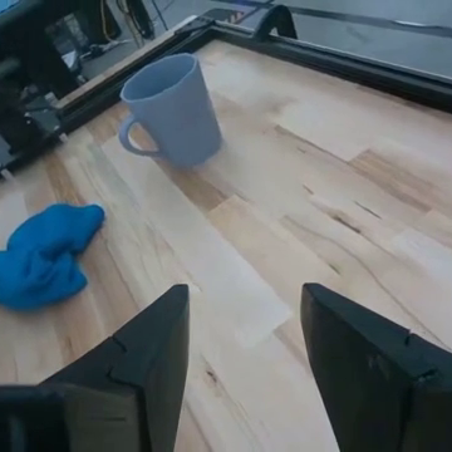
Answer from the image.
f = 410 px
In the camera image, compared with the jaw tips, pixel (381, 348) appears lower.
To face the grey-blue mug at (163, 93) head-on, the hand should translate 5.2 centimetres left and 3.9 centimetres up.
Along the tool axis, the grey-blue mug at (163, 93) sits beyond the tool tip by 31.9 centimetres.
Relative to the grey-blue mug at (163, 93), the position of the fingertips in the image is lower.
